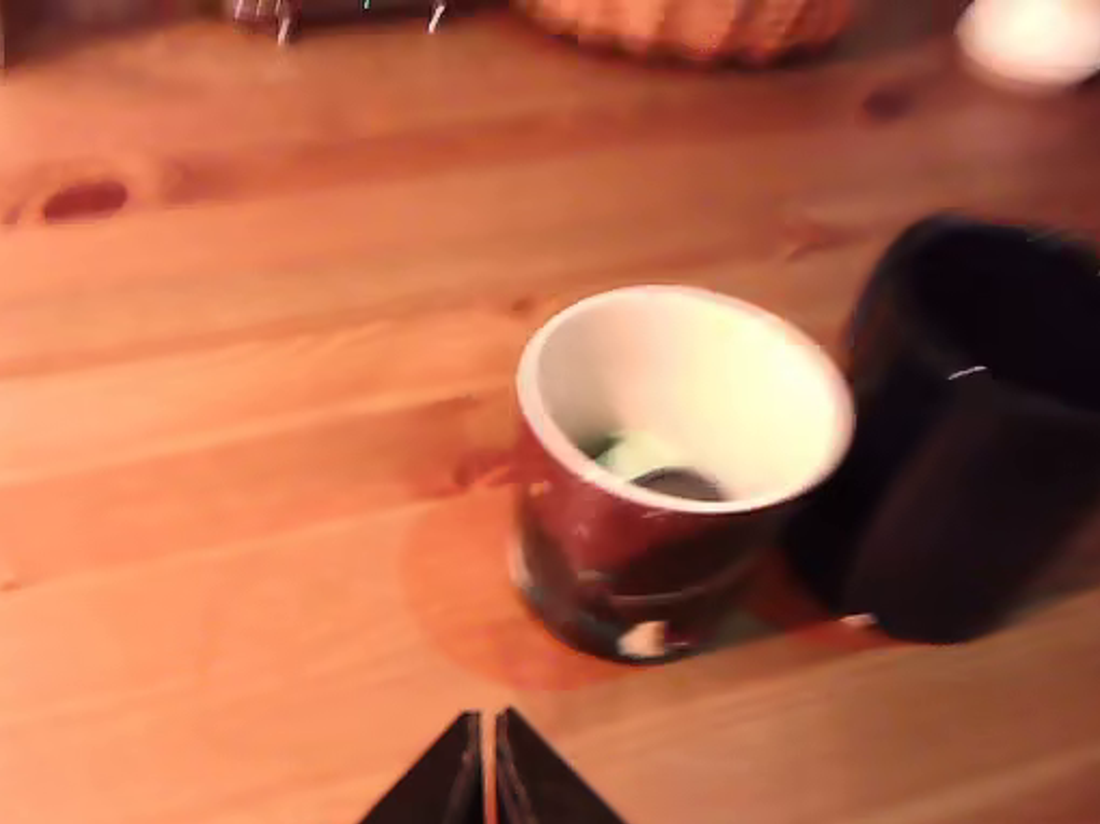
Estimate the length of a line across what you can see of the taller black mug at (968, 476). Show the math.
Actual span ≈ 12.3 cm
Endpoints: (926, 641), (1032, 230)
Apparent span = √((1032 − 926)² + (641 − 230)²) = 424 px
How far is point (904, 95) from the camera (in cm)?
53.0
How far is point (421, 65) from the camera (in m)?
0.52
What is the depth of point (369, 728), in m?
0.27
